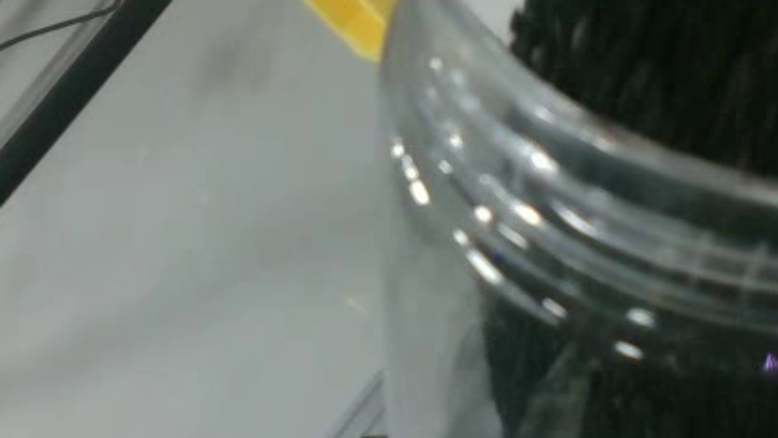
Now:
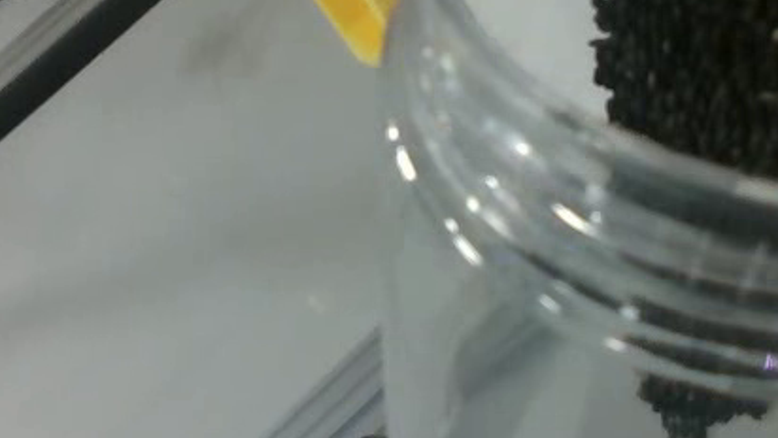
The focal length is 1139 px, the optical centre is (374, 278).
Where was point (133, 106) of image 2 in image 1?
[152, 134]
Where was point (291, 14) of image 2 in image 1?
[294, 18]
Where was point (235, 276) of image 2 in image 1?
[273, 288]
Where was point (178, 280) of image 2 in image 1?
[219, 300]
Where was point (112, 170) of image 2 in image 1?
[141, 201]
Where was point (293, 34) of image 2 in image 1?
[298, 38]
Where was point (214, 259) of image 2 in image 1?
[251, 274]
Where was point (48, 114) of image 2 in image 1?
[72, 154]
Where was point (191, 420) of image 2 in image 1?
[250, 437]
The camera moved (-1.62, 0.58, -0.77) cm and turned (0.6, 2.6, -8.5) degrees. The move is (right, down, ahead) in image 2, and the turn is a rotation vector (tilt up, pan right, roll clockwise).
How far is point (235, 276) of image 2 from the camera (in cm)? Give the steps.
Same point in image 1: (273, 288)
Lens distortion: small
With the camera's turn undone = (273, 288) rotated by (-0.6, -2.6, 8.5) degrees = (220, 281)
Shift in x = 220 - 235 = -15 px
Pixels from centre = 220 - 374 = -154 px
Depth = (focal length * move right - pixels from centre * move ahead) / shift = (1139 * (-1.62) - (-154) * (-0.77)) / (-15) = (-1845.18 - 118.58) / (-15) = -1963.76 / (-15) = 130.9 cm
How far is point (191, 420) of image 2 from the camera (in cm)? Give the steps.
Same point in image 1: (250, 437)
Lens distortion: small
With the camera's turn undone = (250, 437) rotated by (-0.6, -2.6, 8.5) degrees = (174, 426)
Shift in x = 174 - 191 = -17 px
Pixels from centre = 174 - 374 = -200 px
Depth = (focal length * move right - pixels from centre * move ahead) / shift = (1139 * (-1.62) - (-200) * (-0.77)) / (-17) = (-1845.18 - 154) / (-17) = -1999.18 / (-17) = 117.6 cm
